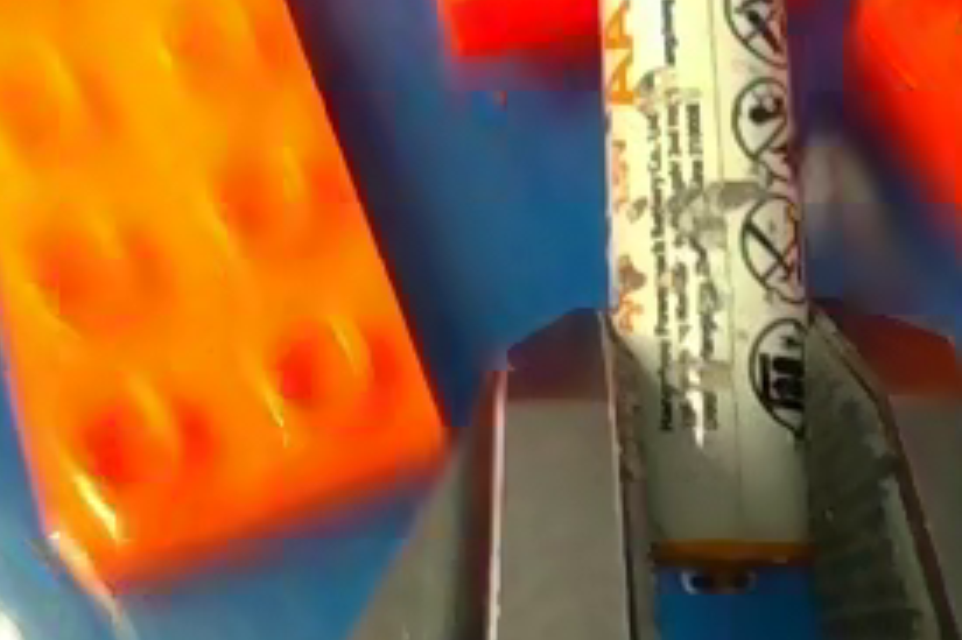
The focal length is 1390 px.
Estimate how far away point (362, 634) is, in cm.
6.8
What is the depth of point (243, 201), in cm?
11.1
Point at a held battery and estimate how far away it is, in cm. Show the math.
Position in the image: (708, 239)
Edge pixels: (611, 236), (800, 230)
Size in pixels = √((800 - 611)² + (236 - 230)²) = 189 px
True size ≈ 1.4 cm
Distance from the camera = focal length × true size / size in pixels = 1390 × 1.4 / 189 = 10.3 cm
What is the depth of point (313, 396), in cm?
10.5
